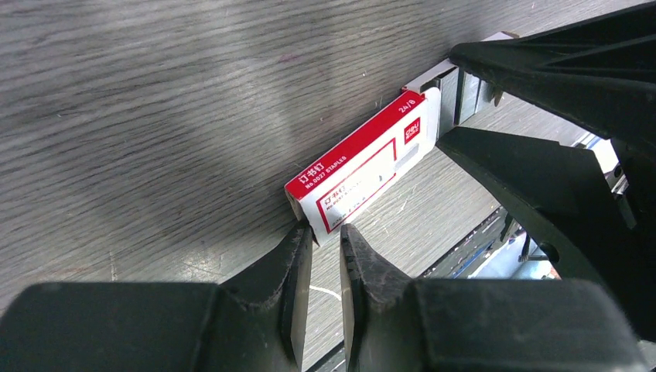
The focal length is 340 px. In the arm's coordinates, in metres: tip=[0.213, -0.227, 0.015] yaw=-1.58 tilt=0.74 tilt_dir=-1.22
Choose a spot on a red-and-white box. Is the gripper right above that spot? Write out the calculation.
Red-and-white box: at (331, 191)
Going straight down, the gripper lands at: (322, 228)
Offset right in the picture ≈ -0.001 m
Offset up in the picture ≈ 0.025 m
Picture right, in the arm's axes = (cos(yaw), sin(yaw)) = (cos(-1.58), sin(-1.58)) = (-0.009, -1.000)
Picture up, in the arm's axes = (-sin(yaw), cos(yaw)) = (1.000, -0.009)
Move = offset right × picture right + offset up × picture up = -0.001 × (-0.009, -1.000) + 0.025 × (1.000, -0.009) = (0.025, 0.001) m
New position = tip + move = (0.213, -0.227) + (0.025, 0.001) = (0.238, -0.226) m
Length of the move = √(0.025² + 0.001²) = 0.025 m
Lined up (within 0.02 m)? 0.025 ≥ 0.02, so no
